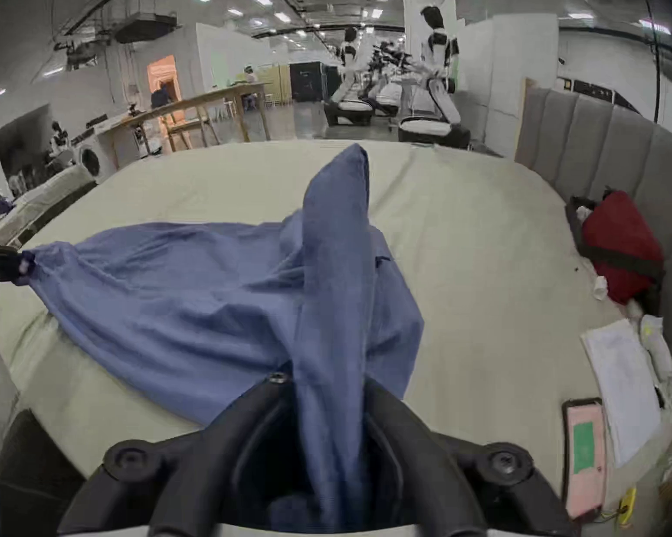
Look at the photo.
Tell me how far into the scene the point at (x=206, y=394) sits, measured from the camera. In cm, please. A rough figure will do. 15 cm from the camera.
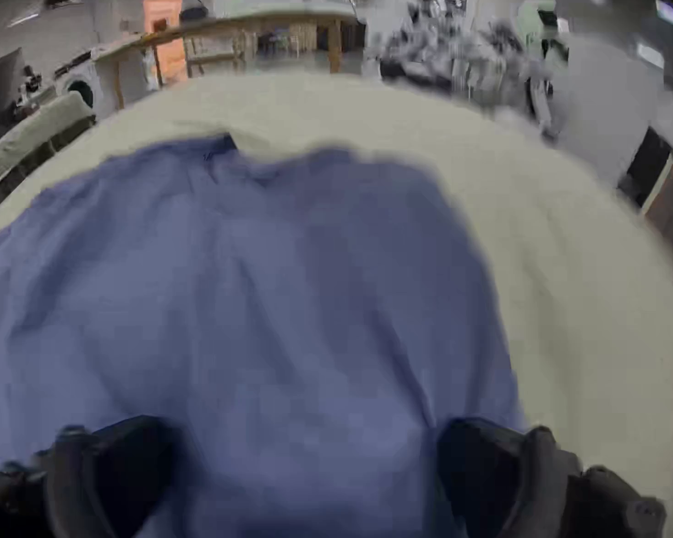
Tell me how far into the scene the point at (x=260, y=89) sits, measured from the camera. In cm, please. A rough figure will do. 46 cm from the camera.
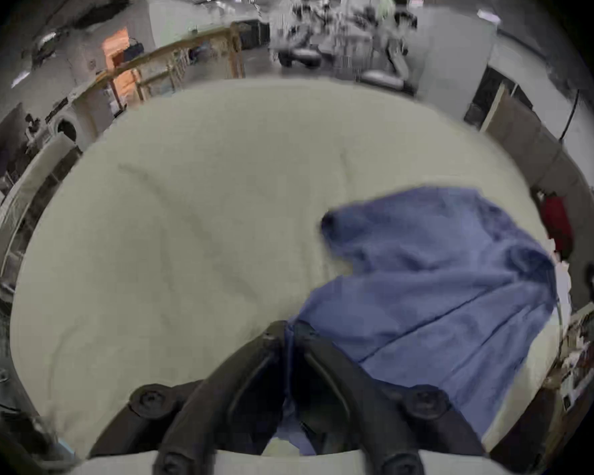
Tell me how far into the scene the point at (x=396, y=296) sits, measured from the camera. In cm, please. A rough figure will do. 14 cm from the camera.
